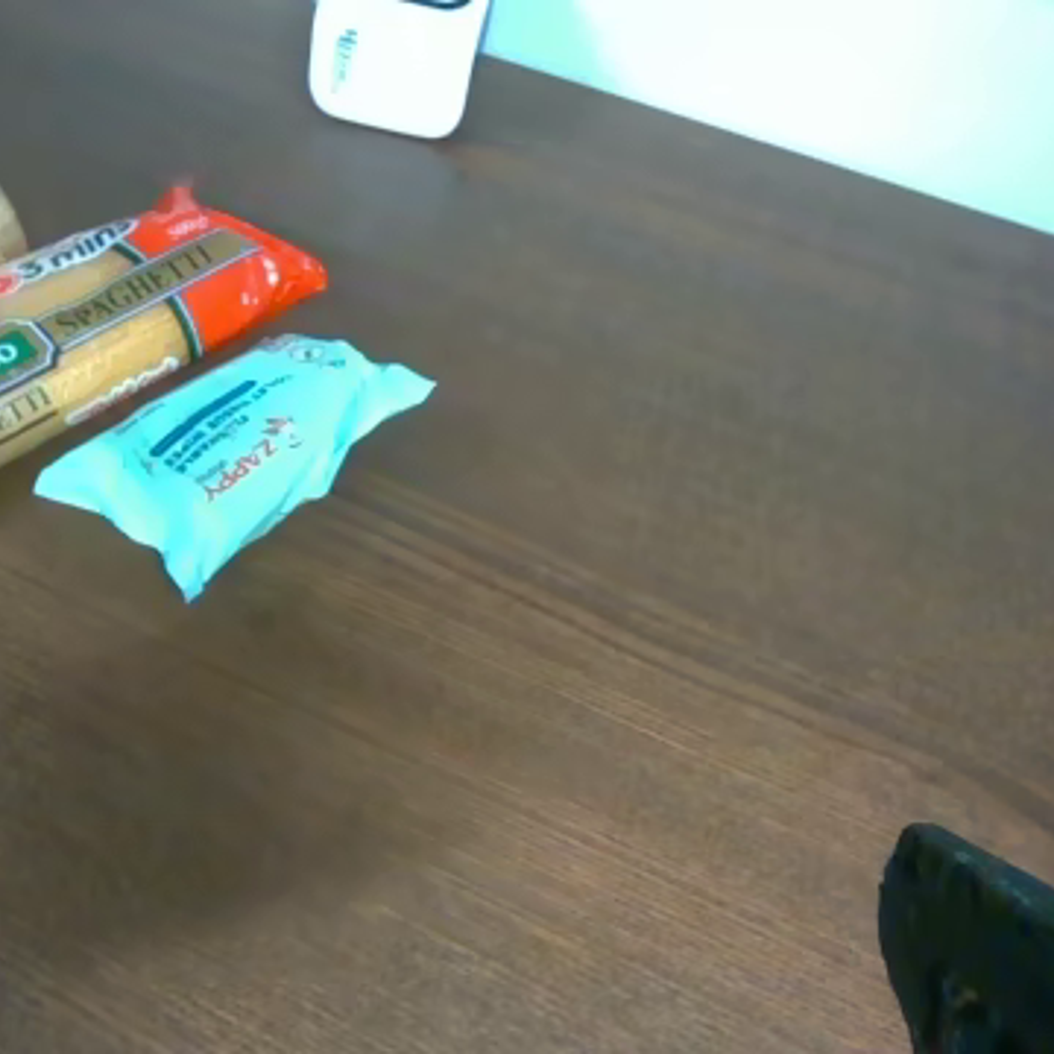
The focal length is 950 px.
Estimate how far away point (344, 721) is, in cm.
30.5
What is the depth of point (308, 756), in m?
0.296
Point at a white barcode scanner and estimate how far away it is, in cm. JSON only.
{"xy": [364, 68], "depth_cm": 53.0}
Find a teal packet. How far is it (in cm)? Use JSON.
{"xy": [229, 452], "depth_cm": 32.6}
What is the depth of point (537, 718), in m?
0.315
